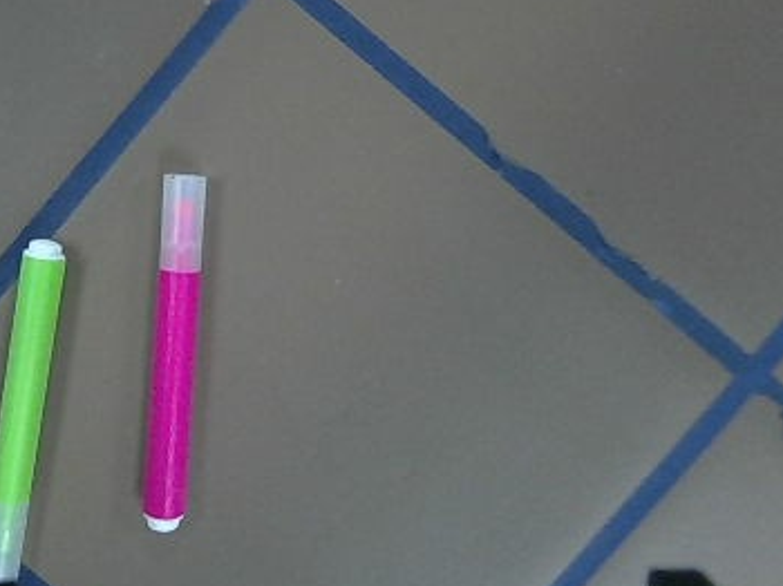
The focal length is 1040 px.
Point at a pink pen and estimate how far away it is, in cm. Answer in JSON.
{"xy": [184, 191], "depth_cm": 37.8}
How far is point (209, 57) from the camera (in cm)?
38.5
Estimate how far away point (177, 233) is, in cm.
37.9
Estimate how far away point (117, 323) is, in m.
0.392
